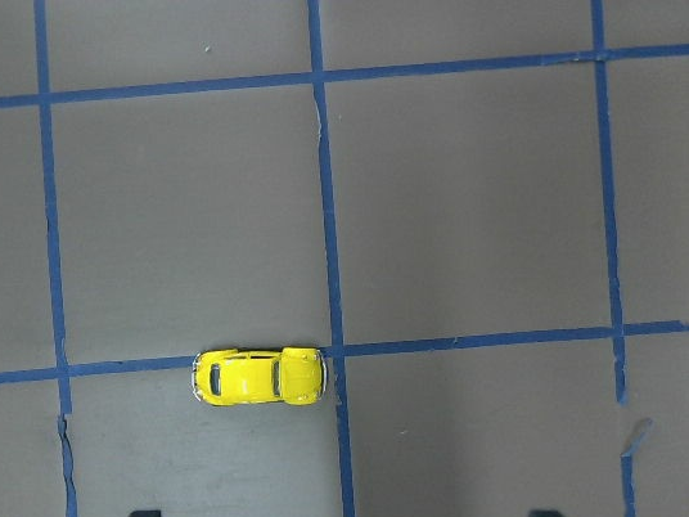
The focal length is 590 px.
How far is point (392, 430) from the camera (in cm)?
51.5
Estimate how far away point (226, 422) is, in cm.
51.8
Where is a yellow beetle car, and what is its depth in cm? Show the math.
Location: (229, 376)
Opposite edges: (192, 376), (327, 376)
Size in pixels = 327 - 192 = 135 px
Real size ≈ 11.3 cm
Distance from the camera = focal length * real size / size in pixels = 590 * 11.3 / 135 = 49.4 cm
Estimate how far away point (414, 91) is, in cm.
51.4
